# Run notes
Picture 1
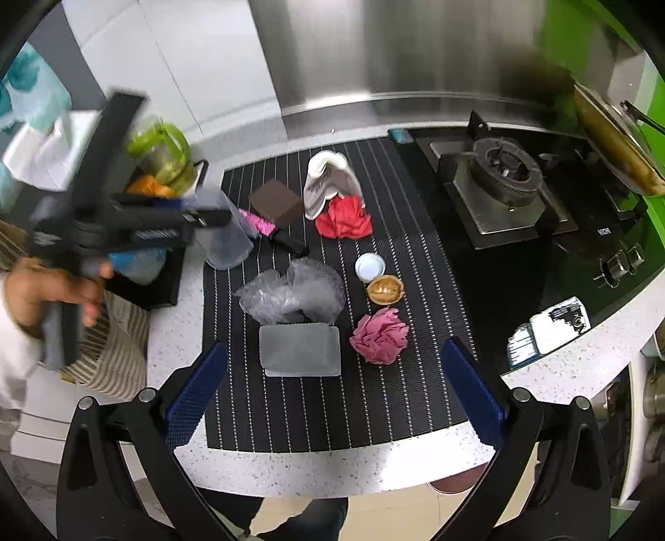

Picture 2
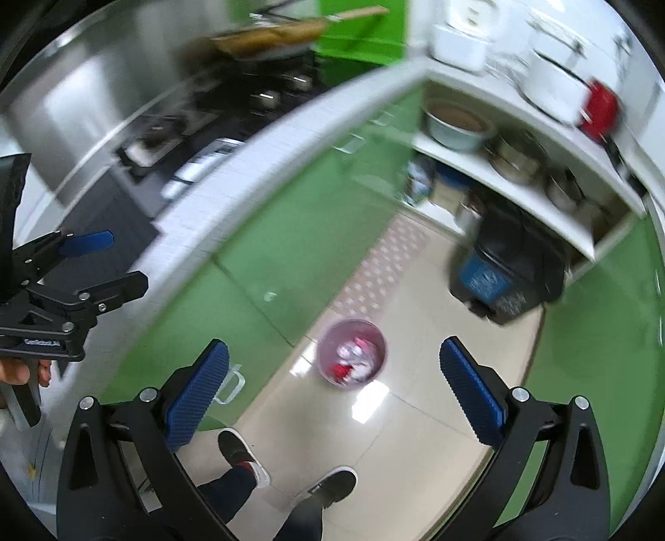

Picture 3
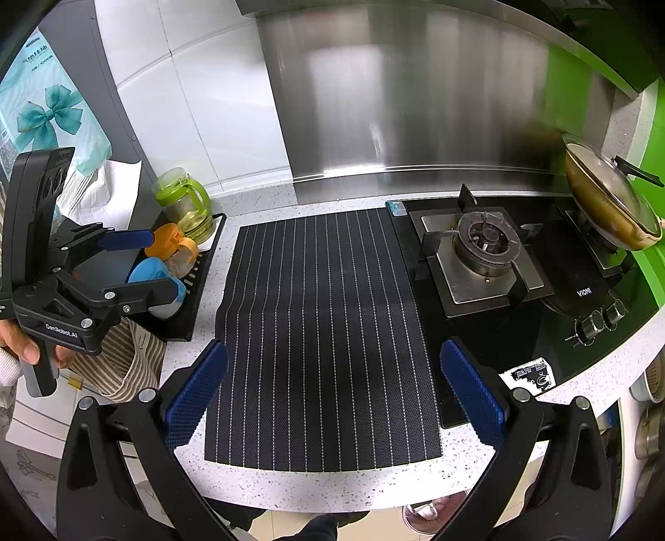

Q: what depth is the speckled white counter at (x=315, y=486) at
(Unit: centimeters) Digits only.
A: 21.9
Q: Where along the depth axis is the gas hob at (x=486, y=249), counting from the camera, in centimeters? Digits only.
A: 35.5
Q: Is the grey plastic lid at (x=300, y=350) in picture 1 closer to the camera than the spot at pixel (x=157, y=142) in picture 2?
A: Yes.
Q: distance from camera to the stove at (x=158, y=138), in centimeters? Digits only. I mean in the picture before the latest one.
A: 38.8
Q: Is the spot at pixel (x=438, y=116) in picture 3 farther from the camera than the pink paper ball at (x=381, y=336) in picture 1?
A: Yes.
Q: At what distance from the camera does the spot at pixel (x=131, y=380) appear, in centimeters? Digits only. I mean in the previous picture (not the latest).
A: 26.8
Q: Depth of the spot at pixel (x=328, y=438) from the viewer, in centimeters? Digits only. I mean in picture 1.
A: 21.1
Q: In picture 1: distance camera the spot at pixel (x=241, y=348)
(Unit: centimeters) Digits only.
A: 26.5
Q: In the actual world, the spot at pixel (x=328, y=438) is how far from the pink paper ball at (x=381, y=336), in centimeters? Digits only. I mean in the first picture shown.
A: 11.6
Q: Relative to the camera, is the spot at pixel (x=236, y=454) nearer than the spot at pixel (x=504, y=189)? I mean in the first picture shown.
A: Yes.
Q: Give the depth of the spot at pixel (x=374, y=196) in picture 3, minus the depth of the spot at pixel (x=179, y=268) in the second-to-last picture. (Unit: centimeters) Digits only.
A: 24.2
